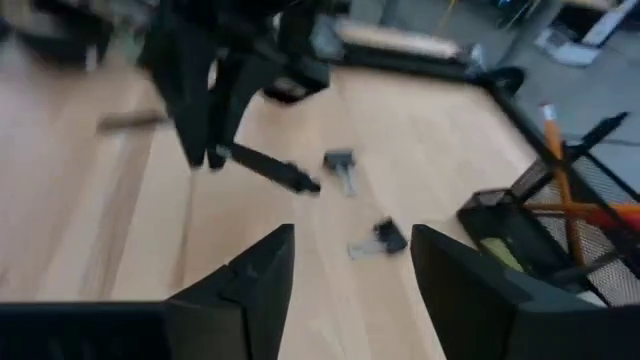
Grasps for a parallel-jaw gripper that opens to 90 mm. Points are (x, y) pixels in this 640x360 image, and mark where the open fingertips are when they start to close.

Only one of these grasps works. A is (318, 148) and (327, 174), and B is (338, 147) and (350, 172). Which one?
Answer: B

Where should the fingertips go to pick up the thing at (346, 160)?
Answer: [[333, 144], [346, 176]]

